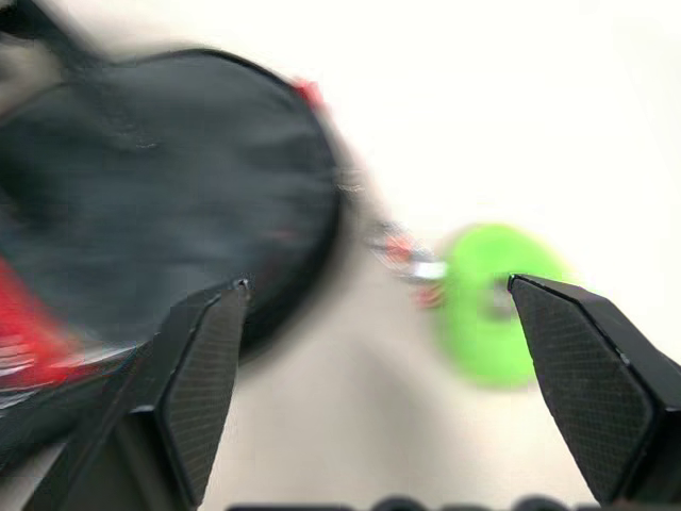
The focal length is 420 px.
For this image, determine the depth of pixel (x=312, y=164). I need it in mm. 184 mm from the camera.
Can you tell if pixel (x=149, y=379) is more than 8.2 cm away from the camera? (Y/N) N
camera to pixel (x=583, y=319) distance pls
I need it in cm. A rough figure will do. 7 cm.
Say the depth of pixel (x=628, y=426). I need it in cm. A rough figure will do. Approximately 6 cm.
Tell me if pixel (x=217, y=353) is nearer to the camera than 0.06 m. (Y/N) N
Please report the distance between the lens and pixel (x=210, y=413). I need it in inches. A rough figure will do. The depth is 3 in.
